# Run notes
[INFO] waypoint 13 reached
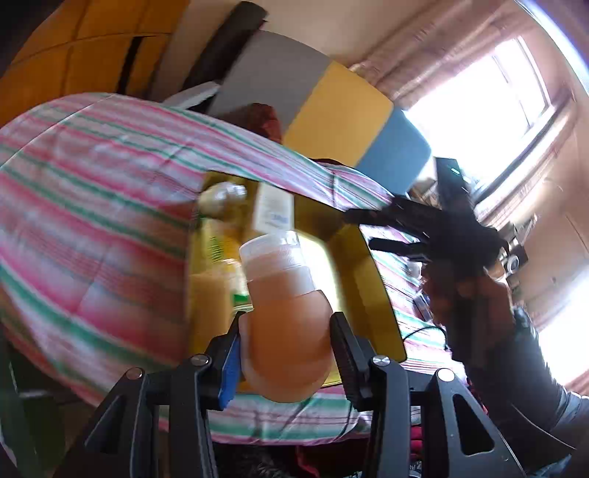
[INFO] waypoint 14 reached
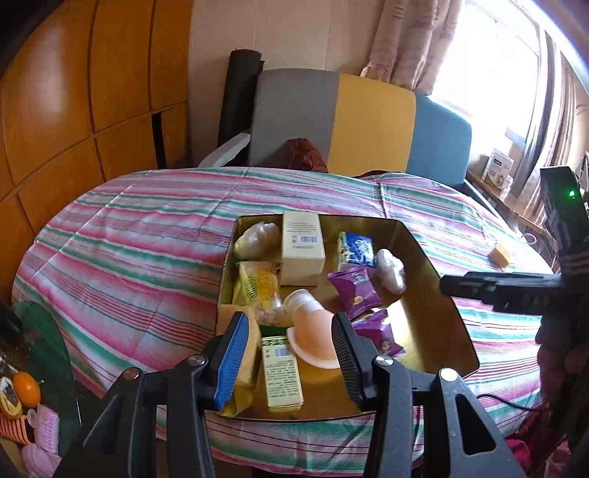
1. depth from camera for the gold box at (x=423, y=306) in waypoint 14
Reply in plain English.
29 cm from the camera.
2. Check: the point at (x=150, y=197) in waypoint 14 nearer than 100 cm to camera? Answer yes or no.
yes
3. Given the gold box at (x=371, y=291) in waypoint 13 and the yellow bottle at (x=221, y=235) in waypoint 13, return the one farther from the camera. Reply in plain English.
It's the gold box.
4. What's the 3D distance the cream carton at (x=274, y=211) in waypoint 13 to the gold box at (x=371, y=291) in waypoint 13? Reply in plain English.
~20 cm
